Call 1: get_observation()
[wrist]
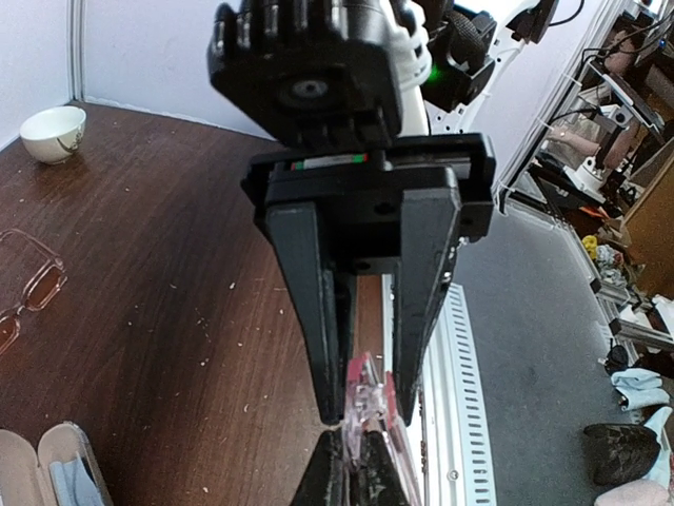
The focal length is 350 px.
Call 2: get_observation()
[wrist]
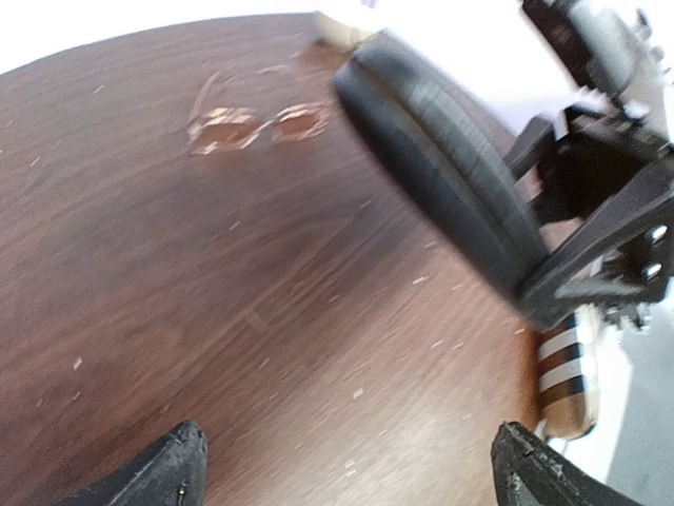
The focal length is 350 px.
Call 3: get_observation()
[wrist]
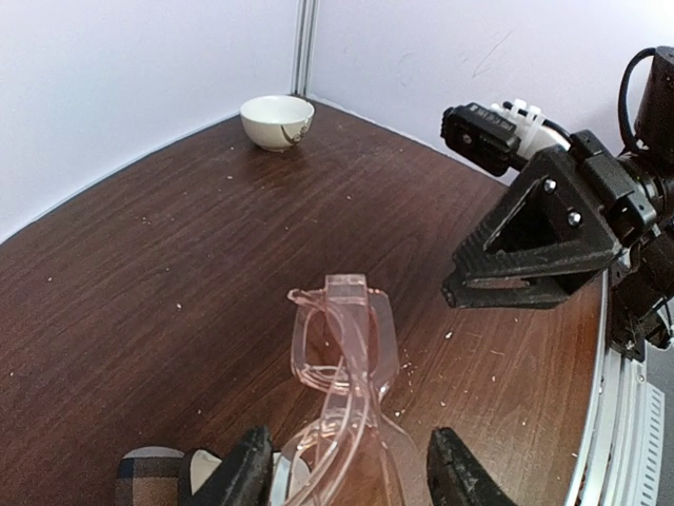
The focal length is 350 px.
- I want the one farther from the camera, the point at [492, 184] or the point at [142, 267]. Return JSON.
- {"answer": "point at [492, 184]"}
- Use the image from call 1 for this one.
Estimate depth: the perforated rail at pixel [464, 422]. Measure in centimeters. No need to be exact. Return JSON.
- {"answer_cm": 35}
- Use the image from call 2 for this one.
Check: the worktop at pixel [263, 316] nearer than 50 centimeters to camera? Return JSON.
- {"answer": true}
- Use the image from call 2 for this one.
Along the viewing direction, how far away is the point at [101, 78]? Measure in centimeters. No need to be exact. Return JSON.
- {"answer_cm": 31}
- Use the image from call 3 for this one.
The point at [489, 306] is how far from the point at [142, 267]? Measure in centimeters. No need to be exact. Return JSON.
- {"answer_cm": 34}
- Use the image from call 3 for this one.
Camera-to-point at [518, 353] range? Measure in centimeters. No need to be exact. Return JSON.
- {"answer_cm": 34}
